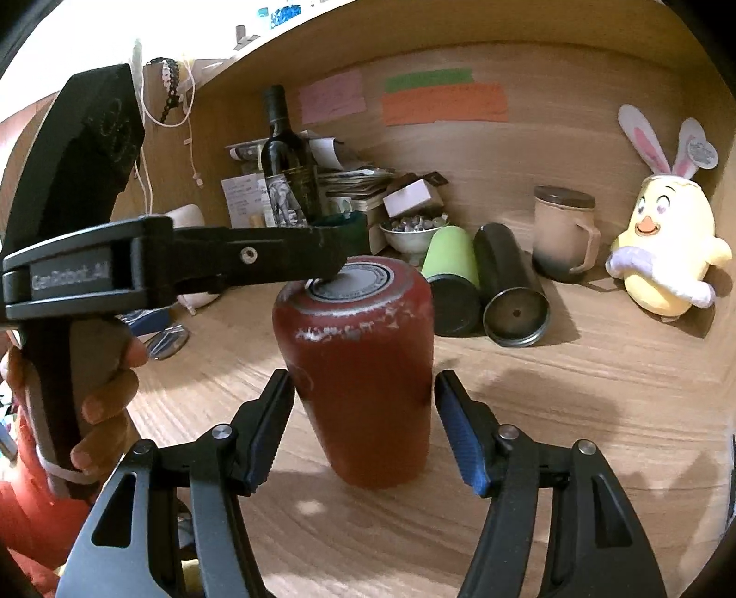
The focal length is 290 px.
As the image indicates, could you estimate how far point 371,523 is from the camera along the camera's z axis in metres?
0.125

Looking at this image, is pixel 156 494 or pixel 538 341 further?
pixel 538 341

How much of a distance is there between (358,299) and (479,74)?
43.2 centimetres

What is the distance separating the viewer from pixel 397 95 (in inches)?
15.17

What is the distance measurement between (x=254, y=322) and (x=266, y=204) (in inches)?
8.06

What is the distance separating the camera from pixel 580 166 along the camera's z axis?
297 millimetres

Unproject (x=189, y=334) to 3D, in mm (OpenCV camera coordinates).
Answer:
(-239, 47, 329)

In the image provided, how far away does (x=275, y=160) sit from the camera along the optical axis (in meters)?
0.343

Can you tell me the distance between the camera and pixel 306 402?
10.4 cm

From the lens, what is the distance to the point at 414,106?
0.384 m

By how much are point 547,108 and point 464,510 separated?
47.0 cm

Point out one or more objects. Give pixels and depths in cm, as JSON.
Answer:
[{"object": "worn red cup", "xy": [363, 369], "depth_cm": 8.5}]

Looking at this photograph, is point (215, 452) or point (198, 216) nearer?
point (215, 452)

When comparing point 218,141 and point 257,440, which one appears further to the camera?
point 218,141

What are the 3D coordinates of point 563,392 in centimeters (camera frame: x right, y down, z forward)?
(15.8, 7.3, 18.1)

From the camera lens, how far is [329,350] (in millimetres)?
82

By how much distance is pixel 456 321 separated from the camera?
0.838ft

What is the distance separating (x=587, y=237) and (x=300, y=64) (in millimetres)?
479
